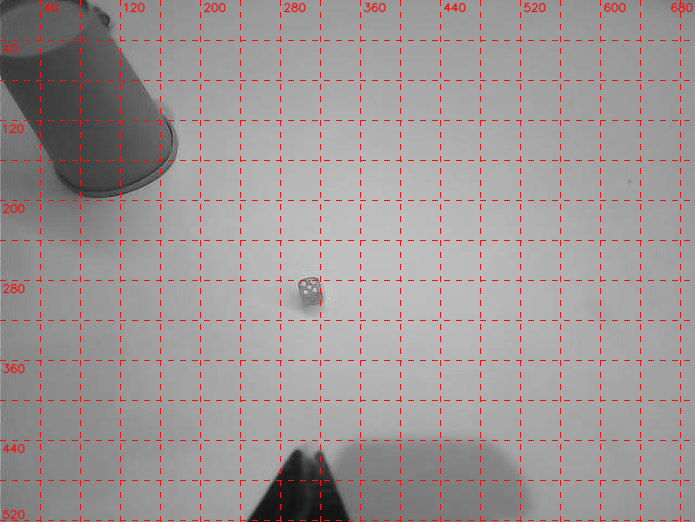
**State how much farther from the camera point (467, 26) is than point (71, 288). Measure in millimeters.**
approximately 102mm

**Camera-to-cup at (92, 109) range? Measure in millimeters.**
approximately 259mm

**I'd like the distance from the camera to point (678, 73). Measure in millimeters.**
approximately 351mm

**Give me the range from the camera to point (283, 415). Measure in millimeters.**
approximately 241mm

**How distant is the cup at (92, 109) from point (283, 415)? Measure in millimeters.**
approximately 186mm

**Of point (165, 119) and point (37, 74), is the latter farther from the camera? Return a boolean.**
false

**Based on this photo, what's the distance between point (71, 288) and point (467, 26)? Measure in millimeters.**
approximately 325mm

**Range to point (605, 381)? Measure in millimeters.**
approximately 248mm

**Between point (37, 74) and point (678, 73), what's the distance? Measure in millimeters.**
approximately 401mm

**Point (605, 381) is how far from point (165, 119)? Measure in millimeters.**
approximately 304mm

